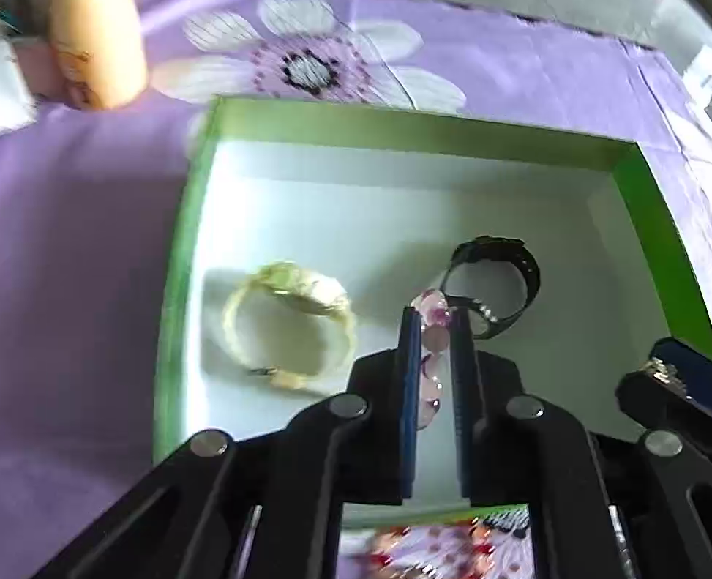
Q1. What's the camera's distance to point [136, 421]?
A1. Roughly 21.4 cm from the viewpoint.

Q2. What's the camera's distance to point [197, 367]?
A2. Roughly 22.1 cm from the viewpoint.

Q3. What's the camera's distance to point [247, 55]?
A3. Roughly 33.4 cm from the viewpoint.

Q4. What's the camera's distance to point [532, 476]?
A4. Roughly 6.9 cm from the viewpoint.

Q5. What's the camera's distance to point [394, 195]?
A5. Roughly 29.1 cm from the viewpoint.

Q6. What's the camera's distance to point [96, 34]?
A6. Roughly 23.6 cm from the viewpoint.

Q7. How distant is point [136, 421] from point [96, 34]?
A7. It's about 24.5 cm.

